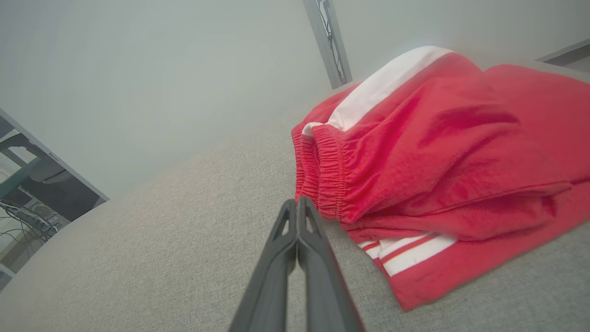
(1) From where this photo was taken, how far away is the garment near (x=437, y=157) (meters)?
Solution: 0.141 meters.
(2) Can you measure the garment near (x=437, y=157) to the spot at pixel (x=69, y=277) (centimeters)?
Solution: 48.6 centimeters.
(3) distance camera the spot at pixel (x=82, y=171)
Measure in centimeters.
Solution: 73.5 centimeters.
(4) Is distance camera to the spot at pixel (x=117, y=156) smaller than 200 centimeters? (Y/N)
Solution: Y.
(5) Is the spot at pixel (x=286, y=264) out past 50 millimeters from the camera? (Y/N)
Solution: Y.
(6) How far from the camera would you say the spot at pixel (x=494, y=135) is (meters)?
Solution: 0.144 meters.
